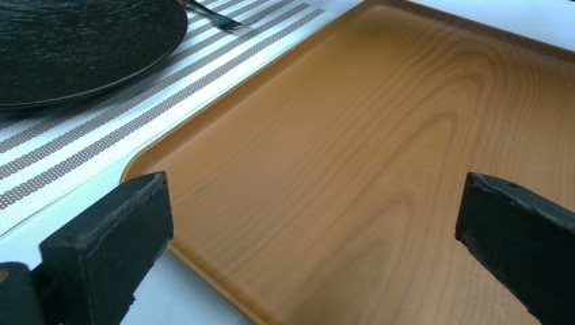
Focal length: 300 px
Operator: Of the spot at (517,163) and the spot at (73,188), which has the smaller depth?
a) the spot at (73,188)
b) the spot at (517,163)
Robot: a) the spot at (73,188)
Operator: What's the depth of the spot at (366,290) in this frame?
a) 2.7 in
b) 12.1 in
c) 5.8 in
Robot: c) 5.8 in
Operator: Of the spot at (186,106) and the spot at (366,54), which is a longer way from the camera?
a) the spot at (186,106)
b) the spot at (366,54)
Robot: b) the spot at (366,54)
Operator: Which is further into the scene, the spot at (0,232) or the spot at (449,111)?
a) the spot at (0,232)
b) the spot at (449,111)
Robot: b) the spot at (449,111)
Operator: Work out how far the spot at (449,111) is from the spot at (186,106).
a) 2.4 in
b) 8.3 in
c) 15.6 in
d) 4.5 in
Robot: b) 8.3 in
